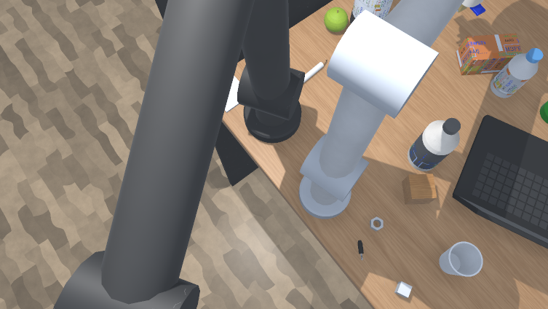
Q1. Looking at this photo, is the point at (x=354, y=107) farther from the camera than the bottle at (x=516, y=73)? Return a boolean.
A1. false

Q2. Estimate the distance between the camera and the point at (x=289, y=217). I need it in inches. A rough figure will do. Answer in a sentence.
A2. The estimated depth of the point at (x=289, y=217) from the camera is 70 inches.

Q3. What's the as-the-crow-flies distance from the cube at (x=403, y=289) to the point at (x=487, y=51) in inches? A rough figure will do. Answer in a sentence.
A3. As the crow flies, the cube at (x=403, y=289) to the point at (x=487, y=51) is 23 inches.

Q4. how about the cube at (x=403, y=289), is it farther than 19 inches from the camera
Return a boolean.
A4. true

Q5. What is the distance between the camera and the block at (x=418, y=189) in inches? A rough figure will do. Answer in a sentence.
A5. In this image, the depth of the block at (x=418, y=189) is roughly 34 inches.

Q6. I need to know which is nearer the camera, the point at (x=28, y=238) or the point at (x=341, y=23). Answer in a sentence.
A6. Of the two, the point at (x=28, y=238) and the point at (x=341, y=23), the one nearest the camera is the point at (x=341, y=23).

